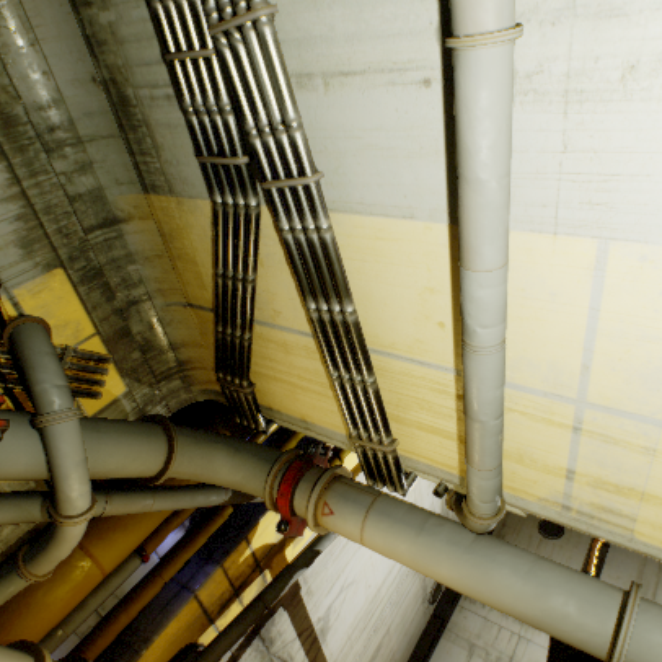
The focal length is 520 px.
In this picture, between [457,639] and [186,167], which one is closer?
[186,167]

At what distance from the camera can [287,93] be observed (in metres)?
2.96

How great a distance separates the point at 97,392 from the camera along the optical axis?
4.80 meters

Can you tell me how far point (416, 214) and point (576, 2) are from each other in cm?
121

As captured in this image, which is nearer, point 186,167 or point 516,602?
point 516,602

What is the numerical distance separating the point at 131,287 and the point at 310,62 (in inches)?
112

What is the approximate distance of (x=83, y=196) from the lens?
14.7 ft

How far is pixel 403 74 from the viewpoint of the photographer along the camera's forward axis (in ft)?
8.70

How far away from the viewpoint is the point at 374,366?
3930mm

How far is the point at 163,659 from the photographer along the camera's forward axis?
617 cm

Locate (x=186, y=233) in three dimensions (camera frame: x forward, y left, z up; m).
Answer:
(4.43, 1.16, 0.78)

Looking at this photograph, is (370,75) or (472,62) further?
(370,75)

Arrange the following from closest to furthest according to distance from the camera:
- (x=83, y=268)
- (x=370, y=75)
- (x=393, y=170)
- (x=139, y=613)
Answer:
(x=370, y=75)
(x=393, y=170)
(x=83, y=268)
(x=139, y=613)

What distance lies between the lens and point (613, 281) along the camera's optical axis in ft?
8.32

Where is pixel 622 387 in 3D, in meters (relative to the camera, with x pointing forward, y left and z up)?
(2.80, -1.63, -0.32)

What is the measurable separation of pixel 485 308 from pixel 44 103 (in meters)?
3.57

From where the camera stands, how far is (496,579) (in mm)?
3643

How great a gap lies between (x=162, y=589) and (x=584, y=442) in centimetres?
567

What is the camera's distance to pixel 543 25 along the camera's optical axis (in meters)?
2.19

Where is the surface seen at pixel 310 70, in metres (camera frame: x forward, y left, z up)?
(2.96, 0.10, 1.40)

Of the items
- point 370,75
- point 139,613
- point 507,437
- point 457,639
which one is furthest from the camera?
point 457,639

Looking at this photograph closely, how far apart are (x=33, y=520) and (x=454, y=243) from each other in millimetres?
3870

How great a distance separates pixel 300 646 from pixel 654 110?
9449mm
